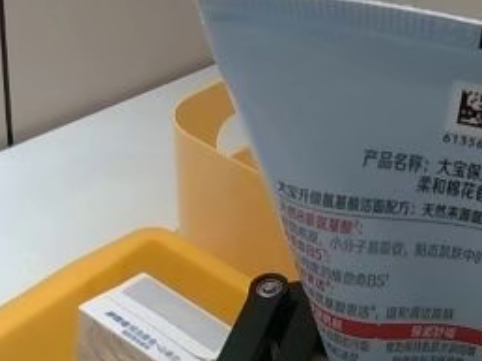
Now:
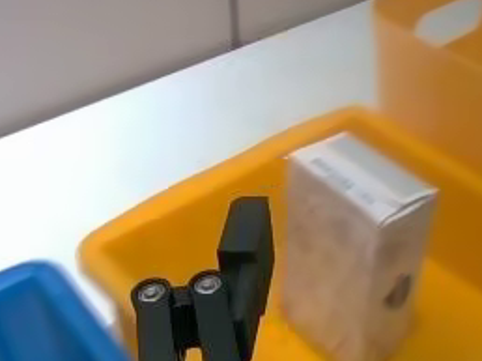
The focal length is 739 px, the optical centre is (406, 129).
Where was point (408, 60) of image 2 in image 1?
[212, 177]
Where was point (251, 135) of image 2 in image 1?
[31, 254]
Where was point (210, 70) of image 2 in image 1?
out of view
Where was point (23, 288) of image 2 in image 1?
out of view
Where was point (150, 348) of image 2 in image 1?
on the gripper
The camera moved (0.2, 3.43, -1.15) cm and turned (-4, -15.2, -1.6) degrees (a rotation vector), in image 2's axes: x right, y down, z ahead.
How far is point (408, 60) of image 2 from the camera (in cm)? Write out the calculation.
In image 1: (212, 177)
Lens distortion: small
Without the rotation = (212, 177) rotated by (4, 15.2, 1.6) degrees = (412, 122)
Shift in y = 122 - 60 = 62 px
Pixels from centre = 122 - 129 = -7 px
Depth = (focal length · move down - pixels from centre · move ahead) / shift = (739 · 3.43 - (-7) · (-1.15)) / 62 = (2534.77 - 8.05) / 62 = 2526.72 / 62 = 40.8 cm
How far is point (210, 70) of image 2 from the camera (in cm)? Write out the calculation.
In image 1: out of view, so can't triangulate
Depth by eye ≈ 55.5 cm
